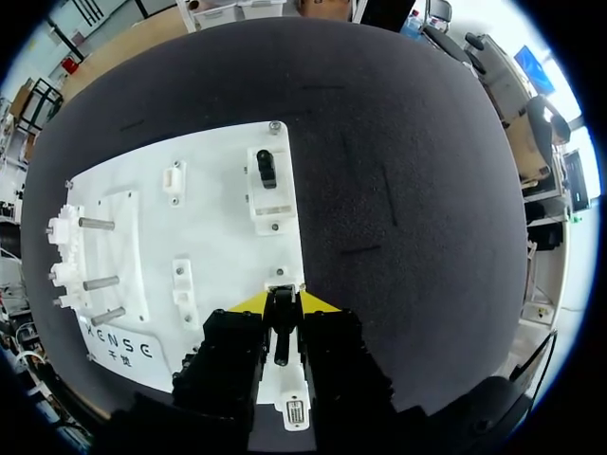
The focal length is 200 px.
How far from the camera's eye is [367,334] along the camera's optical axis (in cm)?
14.8

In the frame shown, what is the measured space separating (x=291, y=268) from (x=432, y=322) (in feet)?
0.534

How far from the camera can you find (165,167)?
14.4 centimetres

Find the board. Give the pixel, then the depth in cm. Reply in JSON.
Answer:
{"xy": [219, 223], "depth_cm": 14.2}

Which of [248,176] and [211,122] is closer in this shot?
[248,176]

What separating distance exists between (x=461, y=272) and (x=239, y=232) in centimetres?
23.1

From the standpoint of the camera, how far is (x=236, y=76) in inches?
6.47

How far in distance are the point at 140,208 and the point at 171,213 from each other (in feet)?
0.117

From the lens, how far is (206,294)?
0.449 feet

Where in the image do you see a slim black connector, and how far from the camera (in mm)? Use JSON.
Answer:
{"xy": [282, 330], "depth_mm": 92}

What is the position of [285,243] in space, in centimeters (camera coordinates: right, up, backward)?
(-0.5, -1.5, -14.3)

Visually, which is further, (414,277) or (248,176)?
(414,277)

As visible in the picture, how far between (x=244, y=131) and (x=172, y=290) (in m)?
0.144

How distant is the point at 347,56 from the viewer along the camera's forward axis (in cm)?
17.5

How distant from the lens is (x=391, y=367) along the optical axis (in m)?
0.145

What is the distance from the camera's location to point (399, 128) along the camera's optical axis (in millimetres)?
168

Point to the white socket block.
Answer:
[289,399]

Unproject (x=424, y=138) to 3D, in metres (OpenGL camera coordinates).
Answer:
(0.142, 0.089, -0.169)

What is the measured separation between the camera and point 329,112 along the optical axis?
0.165 m
